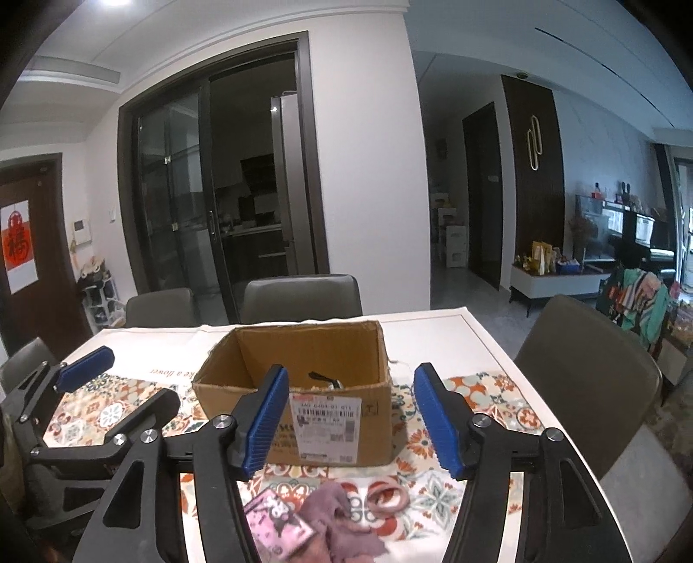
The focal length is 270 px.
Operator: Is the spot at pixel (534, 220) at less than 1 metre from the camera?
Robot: No.
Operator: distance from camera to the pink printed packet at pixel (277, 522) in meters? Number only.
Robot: 0.18
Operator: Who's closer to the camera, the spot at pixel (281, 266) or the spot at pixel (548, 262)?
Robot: spot at pixel (548, 262)
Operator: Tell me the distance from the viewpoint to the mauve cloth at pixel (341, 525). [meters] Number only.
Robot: 0.21
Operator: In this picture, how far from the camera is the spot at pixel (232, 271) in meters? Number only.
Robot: 3.39
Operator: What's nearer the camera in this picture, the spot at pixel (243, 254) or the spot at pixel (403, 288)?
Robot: spot at pixel (403, 288)
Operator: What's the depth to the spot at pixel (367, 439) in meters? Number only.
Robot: 0.27
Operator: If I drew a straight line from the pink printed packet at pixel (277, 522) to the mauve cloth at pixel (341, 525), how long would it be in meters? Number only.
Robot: 0.07
